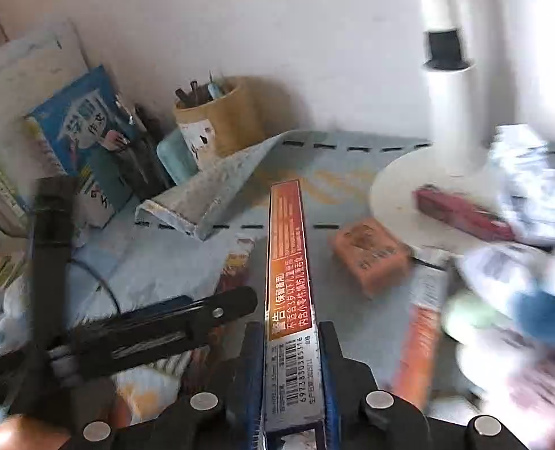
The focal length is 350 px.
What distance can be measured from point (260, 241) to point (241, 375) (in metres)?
0.213

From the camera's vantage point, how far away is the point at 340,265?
9.80 inches

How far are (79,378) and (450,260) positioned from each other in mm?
226

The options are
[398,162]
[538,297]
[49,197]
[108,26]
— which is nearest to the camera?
[538,297]

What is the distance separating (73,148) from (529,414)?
53.7cm

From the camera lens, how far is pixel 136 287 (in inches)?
12.16

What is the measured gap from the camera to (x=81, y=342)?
130mm

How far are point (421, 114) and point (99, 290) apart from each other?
38.8 centimetres

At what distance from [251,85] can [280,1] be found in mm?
114

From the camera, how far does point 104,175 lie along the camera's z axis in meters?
0.474

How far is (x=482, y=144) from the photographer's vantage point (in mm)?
267

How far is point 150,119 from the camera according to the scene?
1.519ft

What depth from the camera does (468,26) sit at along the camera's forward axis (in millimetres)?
264

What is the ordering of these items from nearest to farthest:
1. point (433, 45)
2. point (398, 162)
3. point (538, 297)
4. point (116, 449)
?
point (116, 449) < point (538, 297) < point (433, 45) < point (398, 162)

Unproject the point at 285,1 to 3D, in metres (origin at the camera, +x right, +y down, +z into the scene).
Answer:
(0.007, -0.237, 0.318)

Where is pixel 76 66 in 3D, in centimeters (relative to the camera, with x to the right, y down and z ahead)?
(-31.2, -25.0, 44.4)

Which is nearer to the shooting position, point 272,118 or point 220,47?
point 220,47

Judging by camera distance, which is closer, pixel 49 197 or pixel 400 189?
pixel 49 197

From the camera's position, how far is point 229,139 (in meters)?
0.368

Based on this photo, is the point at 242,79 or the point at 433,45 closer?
the point at 433,45

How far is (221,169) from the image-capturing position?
1.171 feet

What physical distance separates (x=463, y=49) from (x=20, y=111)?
1.652 ft

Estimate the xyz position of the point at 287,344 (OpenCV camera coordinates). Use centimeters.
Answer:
(0.3, 4.0, 11.2)
